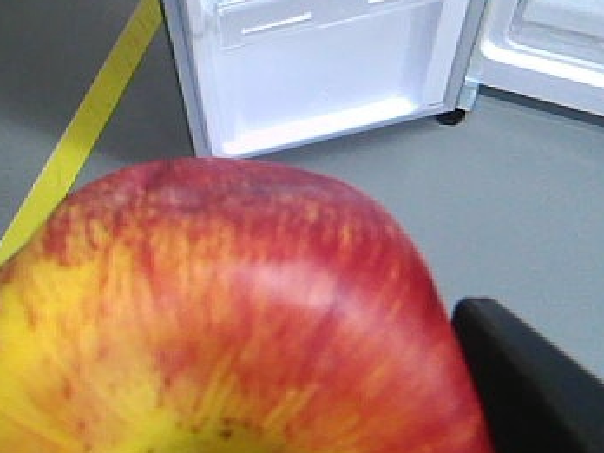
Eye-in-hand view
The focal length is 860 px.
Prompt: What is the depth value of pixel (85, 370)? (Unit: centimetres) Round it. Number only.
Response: 9

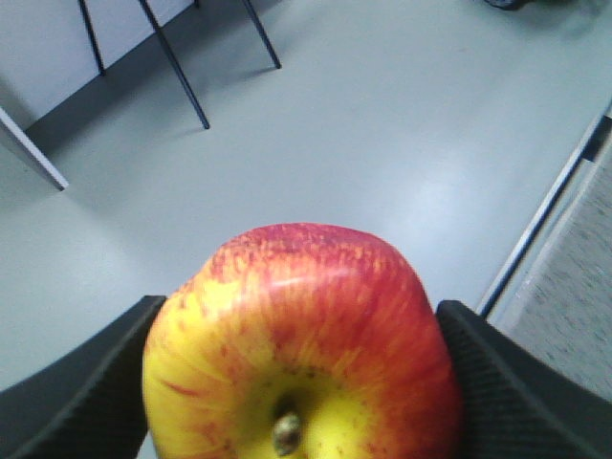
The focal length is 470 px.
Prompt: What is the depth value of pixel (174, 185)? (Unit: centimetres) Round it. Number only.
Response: 143

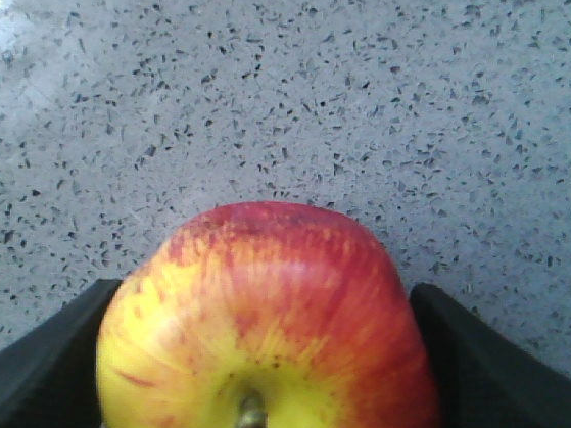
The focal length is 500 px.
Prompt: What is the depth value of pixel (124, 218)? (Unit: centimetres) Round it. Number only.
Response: 14

